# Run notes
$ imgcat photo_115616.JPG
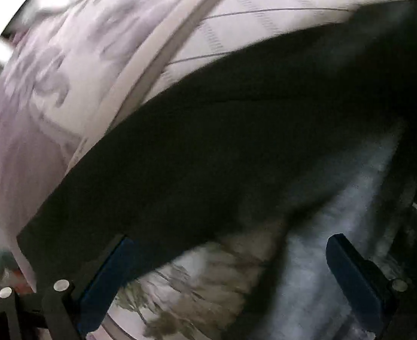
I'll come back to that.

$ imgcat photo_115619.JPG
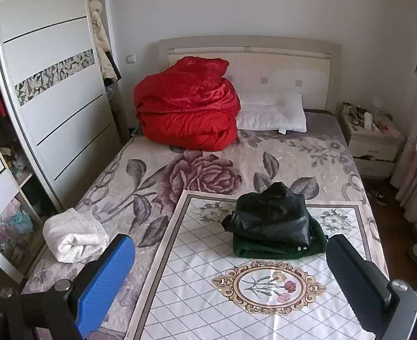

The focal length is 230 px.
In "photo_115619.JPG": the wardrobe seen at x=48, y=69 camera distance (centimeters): 121.6
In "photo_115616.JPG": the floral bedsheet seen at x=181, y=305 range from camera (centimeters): 16.5
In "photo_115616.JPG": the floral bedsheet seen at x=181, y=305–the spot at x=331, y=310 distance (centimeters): 11.6
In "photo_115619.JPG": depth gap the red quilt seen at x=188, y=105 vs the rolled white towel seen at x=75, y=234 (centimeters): 46.3
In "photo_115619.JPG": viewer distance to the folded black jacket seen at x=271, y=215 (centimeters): 82.2
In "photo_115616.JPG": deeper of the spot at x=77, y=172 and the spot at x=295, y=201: spot at x=77, y=172
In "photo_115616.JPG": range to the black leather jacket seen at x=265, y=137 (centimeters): 15.9
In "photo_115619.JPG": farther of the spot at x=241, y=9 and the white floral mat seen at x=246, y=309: spot at x=241, y=9
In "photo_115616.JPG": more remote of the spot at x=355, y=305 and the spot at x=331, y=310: spot at x=331, y=310
